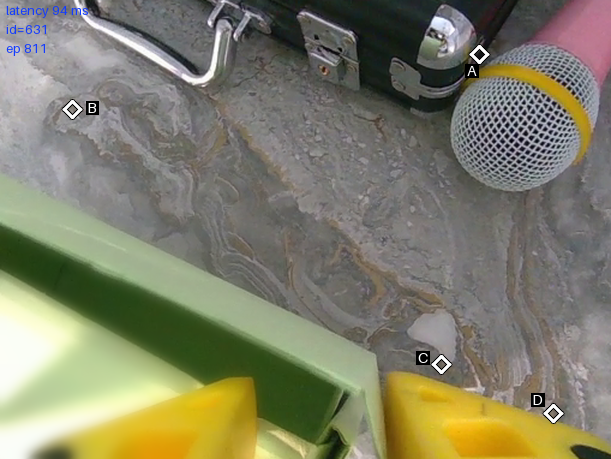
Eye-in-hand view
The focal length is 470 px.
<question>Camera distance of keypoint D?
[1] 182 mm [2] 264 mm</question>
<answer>[1]</answer>
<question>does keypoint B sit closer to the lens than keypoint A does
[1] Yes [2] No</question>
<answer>[2]</answer>
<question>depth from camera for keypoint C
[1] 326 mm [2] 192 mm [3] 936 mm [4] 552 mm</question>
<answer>[2]</answer>
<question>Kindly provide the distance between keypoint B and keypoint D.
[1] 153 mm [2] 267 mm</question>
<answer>[2]</answer>
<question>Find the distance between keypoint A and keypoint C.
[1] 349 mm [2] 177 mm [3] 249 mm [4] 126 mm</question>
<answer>[4]</answer>
